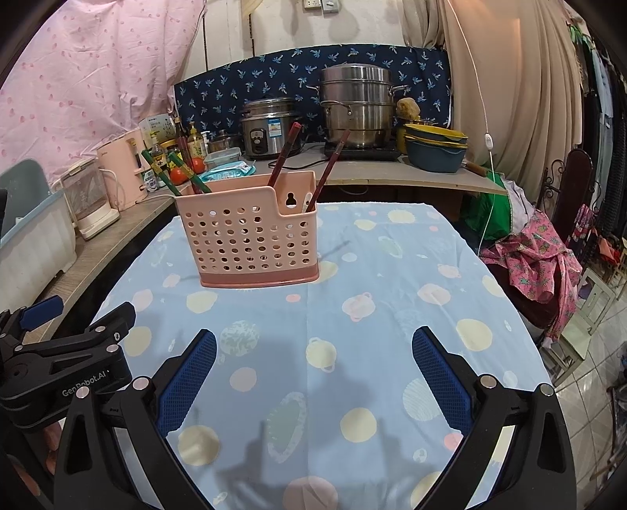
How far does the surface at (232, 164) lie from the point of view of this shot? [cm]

Roughly 76.3 cm

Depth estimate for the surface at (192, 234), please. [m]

Roughly 0.302 m

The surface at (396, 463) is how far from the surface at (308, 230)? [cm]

Roughly 28.2 cm

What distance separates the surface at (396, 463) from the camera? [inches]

Roughly 5.9 in

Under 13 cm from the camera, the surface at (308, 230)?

Nope

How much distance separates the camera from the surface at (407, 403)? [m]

Roughly 0.195 m

